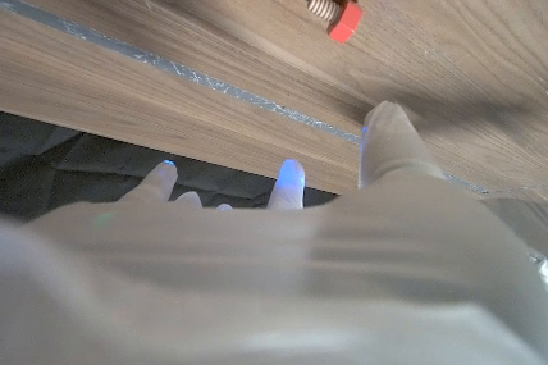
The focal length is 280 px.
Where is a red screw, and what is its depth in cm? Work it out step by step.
Position in the image: (343, 14)
Opposite edges: (308, 3), (356, 27)
Span in pixels = √((356 − 308)² + (27 − 3)²) = 54 px
Physical span ≈ 3.5 cm
Depth = focal length × physical span / span in pixels = 280 × 3.5 / 54 = 18.1 cm
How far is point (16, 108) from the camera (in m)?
0.38
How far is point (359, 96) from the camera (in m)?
0.31
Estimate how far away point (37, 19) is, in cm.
22.7
